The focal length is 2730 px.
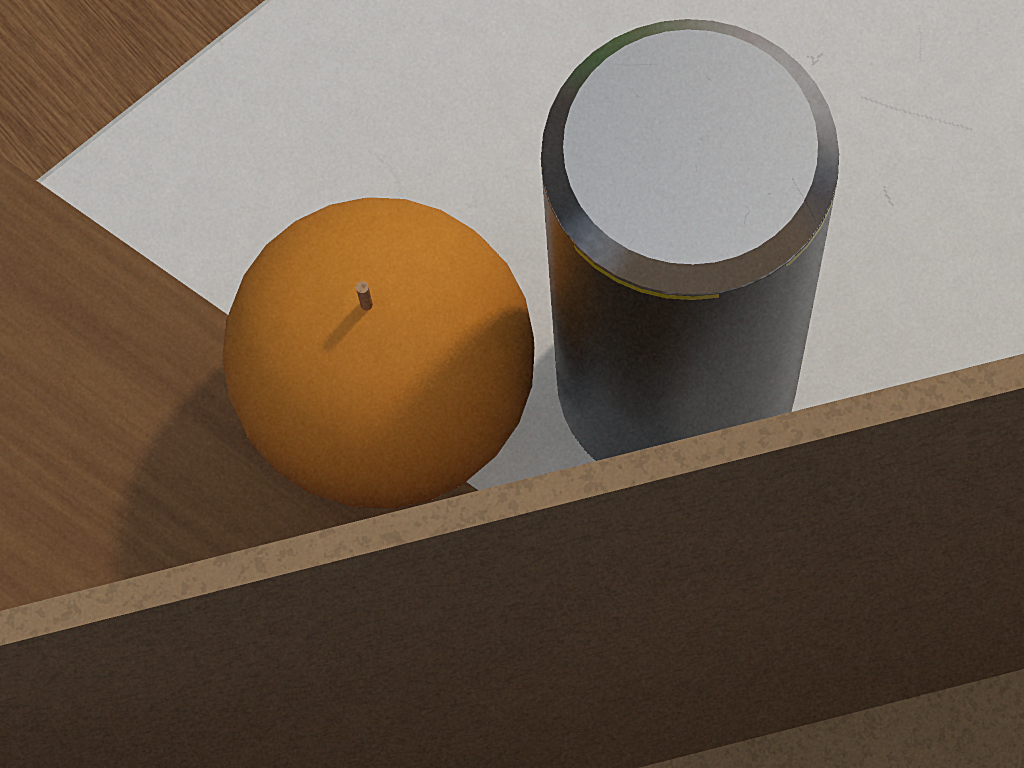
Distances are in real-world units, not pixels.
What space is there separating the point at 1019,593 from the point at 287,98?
0.726 feet

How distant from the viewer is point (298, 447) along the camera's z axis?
56.1cm

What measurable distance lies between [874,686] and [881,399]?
0.194 m

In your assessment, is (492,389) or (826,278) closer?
(492,389)

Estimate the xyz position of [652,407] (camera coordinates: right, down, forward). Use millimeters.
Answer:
(28, 5, 543)

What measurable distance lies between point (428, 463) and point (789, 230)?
11.4 cm

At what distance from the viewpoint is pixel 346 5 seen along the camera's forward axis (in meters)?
0.643

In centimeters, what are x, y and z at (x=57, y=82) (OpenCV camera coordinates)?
(-21.7, -14.4, 130.5)

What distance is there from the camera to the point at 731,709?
544 mm

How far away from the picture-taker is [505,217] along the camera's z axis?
624 millimetres

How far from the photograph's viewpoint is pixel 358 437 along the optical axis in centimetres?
55.5

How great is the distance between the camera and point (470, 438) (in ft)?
1.845

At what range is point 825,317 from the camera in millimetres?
614

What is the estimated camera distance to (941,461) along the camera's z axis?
0.403m

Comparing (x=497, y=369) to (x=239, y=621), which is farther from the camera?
(x=497, y=369)

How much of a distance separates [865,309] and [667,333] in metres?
0.126

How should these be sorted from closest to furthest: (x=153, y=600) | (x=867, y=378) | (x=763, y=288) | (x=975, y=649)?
(x=153, y=600) → (x=763, y=288) → (x=975, y=649) → (x=867, y=378)
